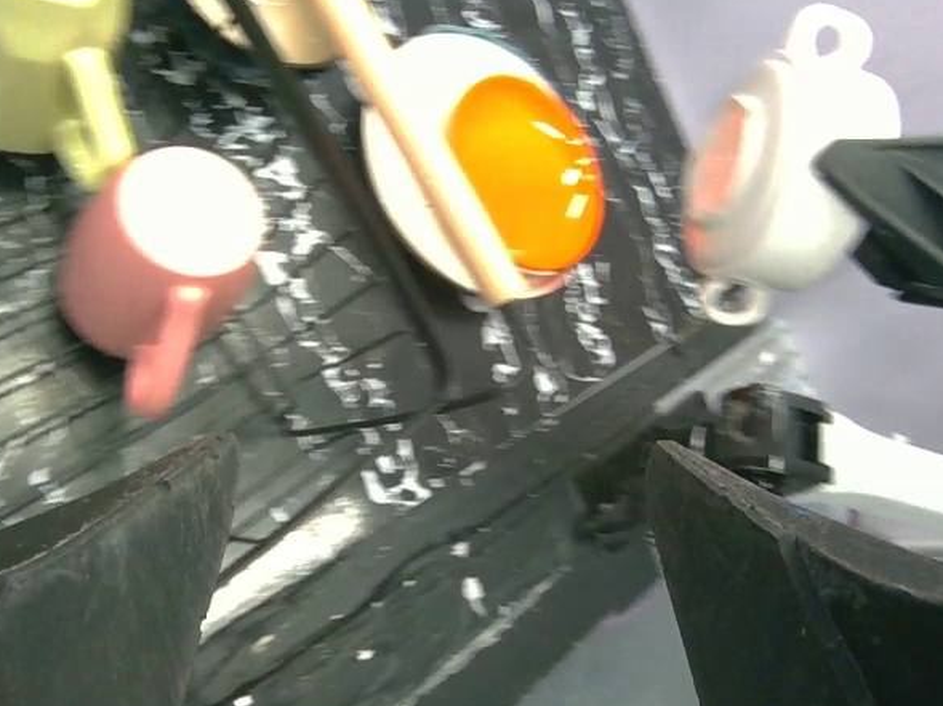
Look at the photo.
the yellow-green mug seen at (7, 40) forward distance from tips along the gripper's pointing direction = 7.8 inches
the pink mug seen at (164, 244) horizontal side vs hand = Left
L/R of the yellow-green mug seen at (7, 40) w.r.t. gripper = Left
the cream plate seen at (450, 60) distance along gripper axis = 16.9 inches
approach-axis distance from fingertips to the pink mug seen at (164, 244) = 5.3 inches
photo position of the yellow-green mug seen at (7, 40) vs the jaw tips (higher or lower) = Higher
